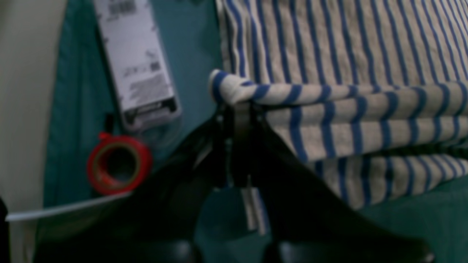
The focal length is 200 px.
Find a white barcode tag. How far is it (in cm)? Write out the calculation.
Location: (137, 66)
Edge pixels: (109, 68), (164, 54)
Size in the image = √((164 - 109)² + (68 - 54)²) = 57 px
True size ≈ 4.9 cm
Distance from the camera = focal length · true size / size in the image = 200 · 4.9 / 57 = 17.2 cm
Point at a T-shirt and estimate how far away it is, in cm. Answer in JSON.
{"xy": [347, 73], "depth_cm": 20.1}
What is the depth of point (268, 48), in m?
0.200
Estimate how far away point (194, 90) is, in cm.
19.4
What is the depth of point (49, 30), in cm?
19.7
